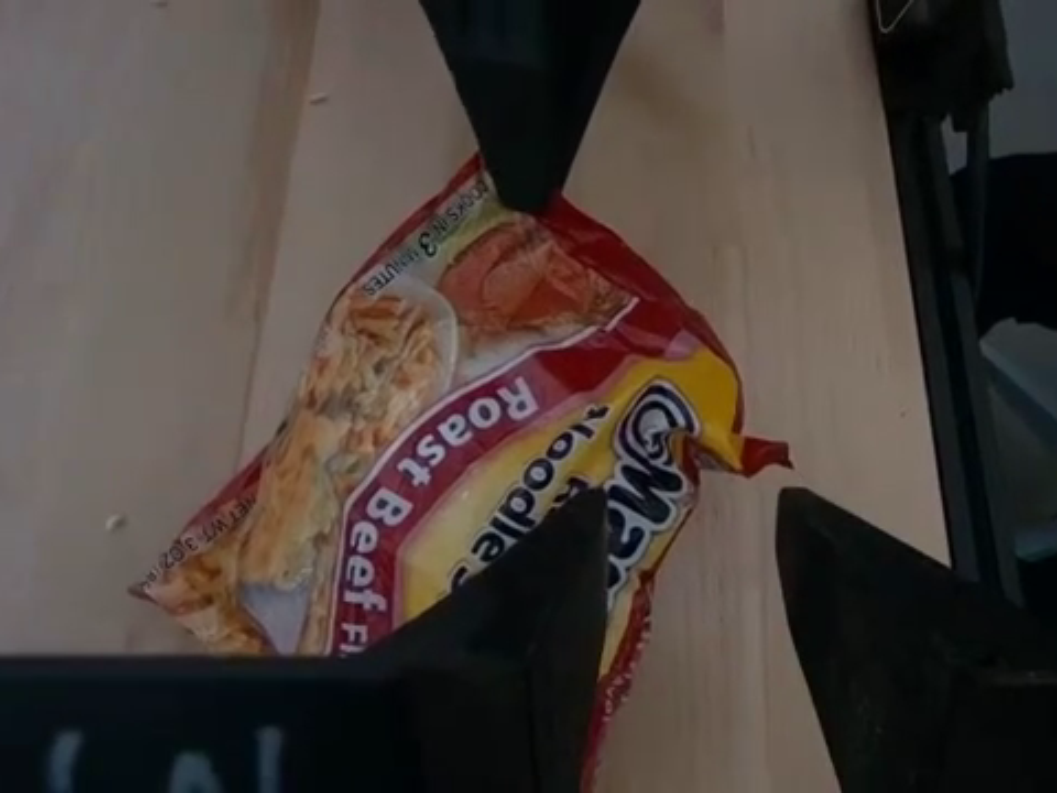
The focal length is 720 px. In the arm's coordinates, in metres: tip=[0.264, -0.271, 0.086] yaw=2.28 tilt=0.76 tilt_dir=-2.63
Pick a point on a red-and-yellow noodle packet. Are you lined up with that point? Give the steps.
Red-and-yellow noodle packet: pixel (522, 377)
Where the gripper would land if it went straight down: (656, 567)
Error right in the image ≈ -0.029 m
Error up in the image ≈ 0.038 m
Image right, in the arm's axes = (cos(yaw), sin(yaw)) = (cos(2.28), sin(2.28)) = (-0.651, 0.759)
Image up, in the arm's axes = (-sin(yaw), cos(yaw)) = (-0.759, -0.651)
Move = error right × image right + error up × image up = -0.029 × (-0.651, 0.759) + 0.038 × (-0.759, -0.651) = (-0.010, -0.047) m
New position = tip + move = (0.264, -0.271) + (-0.010, -0.047) = (0.254, -0.318) m
Length of the move = √((-0.010)² + (-0.047)²) = 0.048 m
Lined up (within 0.02 m)? 0.048 ≥ 0.02, so no
